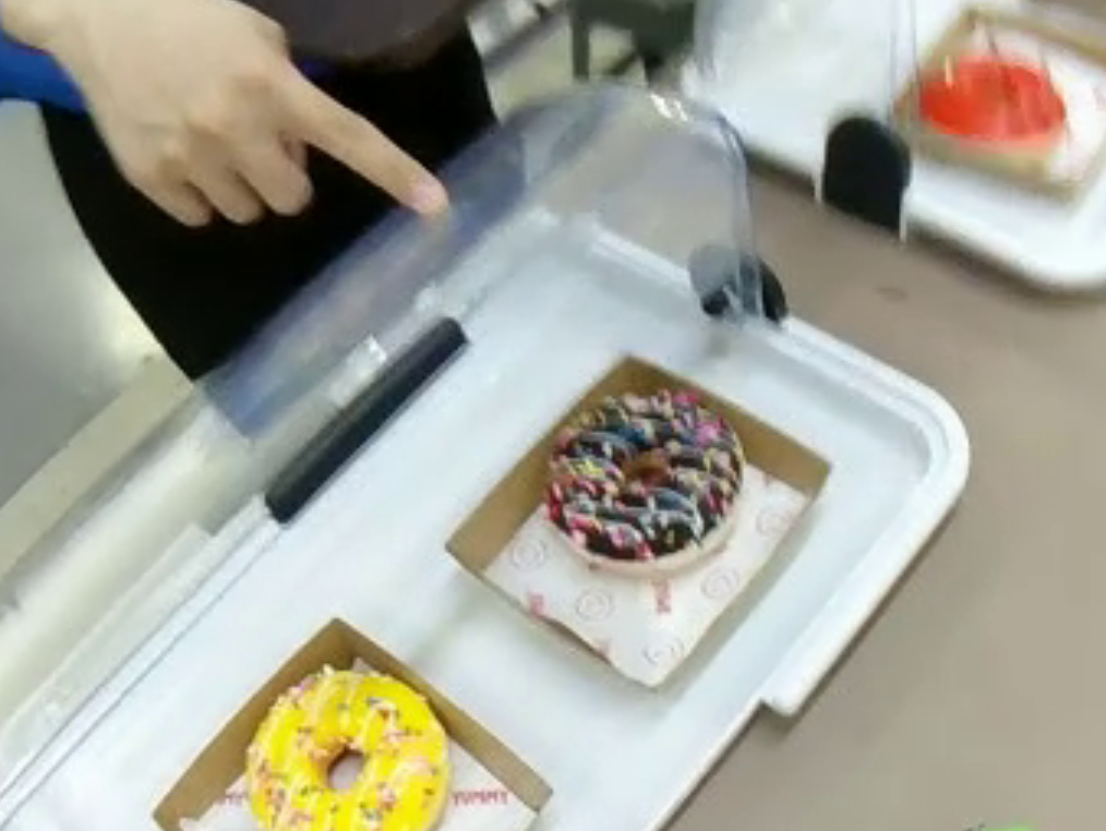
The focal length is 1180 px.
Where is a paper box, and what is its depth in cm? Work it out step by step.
Location: (646, 623)
Endpoints: (540, 443), (751, 587)
Size in the image = √((751 - 540)² + (587 - 443)²) = 255 px
True size ≈ 12.7 cm
Depth = focal length · true size / size in the image = 1180 · 12.7 / 255 = 58.8 cm
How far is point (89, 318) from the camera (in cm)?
207.2
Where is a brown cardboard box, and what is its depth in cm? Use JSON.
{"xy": [777, 453], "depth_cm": 57.6}
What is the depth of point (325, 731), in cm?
51.7
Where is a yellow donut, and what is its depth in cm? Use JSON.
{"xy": [364, 714], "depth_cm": 51.9}
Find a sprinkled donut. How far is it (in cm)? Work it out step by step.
Location: (646, 469)
Endpoints: (551, 479), (741, 479)
Size in the image = 741 - 551 = 190 px
True size ≈ 9.0 cm
Depth = focal length · true size / size in the image = 1180 · 9.0 / 190 = 55.9 cm
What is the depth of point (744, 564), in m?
0.563
